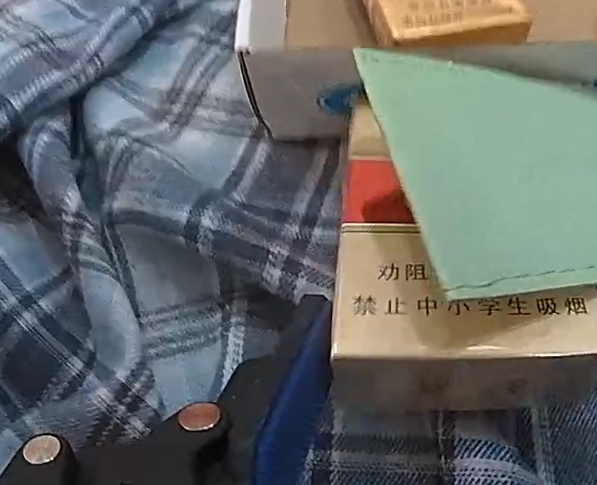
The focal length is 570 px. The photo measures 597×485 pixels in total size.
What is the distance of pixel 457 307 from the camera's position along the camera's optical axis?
105mm

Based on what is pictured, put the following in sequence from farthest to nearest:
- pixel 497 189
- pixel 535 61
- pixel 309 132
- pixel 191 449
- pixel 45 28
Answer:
pixel 45 28, pixel 309 132, pixel 535 61, pixel 497 189, pixel 191 449

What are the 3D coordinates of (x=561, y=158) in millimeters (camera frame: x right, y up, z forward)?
(63, 20, 125)

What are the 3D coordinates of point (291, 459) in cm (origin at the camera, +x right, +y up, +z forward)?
(-0.3, -3.6, 9.0)

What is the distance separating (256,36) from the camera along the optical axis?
16.3cm

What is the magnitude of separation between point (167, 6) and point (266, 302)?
0.472 feet

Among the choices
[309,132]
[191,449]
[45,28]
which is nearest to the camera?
[191,449]

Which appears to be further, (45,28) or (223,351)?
(45,28)

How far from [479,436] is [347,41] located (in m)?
0.149

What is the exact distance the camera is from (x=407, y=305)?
107mm

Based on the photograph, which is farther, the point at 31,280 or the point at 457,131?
the point at 31,280

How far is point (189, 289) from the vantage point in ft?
0.530

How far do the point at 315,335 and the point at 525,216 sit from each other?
1.95 inches

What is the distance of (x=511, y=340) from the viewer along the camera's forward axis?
0.100m

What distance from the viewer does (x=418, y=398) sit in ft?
0.372

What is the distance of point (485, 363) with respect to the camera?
0.101 meters

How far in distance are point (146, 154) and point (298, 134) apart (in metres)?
0.050

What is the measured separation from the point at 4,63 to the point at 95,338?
0.354ft

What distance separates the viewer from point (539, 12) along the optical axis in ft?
0.655

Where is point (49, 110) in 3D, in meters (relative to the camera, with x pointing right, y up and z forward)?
(-0.090, 0.041, 0.182)

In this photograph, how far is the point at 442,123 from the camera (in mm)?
122

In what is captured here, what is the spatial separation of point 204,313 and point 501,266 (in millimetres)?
88

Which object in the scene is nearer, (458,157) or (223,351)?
(458,157)
